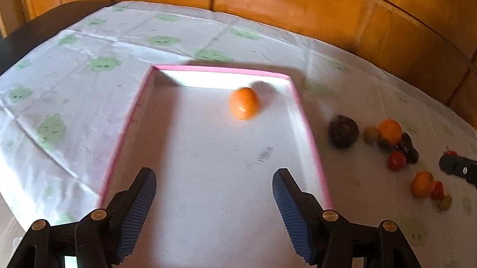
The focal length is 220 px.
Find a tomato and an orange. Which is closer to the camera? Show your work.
Tomato: pixel (397, 160), depth: about 21.1 cm
Orange: pixel (244, 101), depth: about 24.3 cm
Compare the depths: 21.1 < 24.3
Closer to the camera: tomato
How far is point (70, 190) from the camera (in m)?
0.17
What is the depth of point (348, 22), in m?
0.41
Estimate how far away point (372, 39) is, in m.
0.41
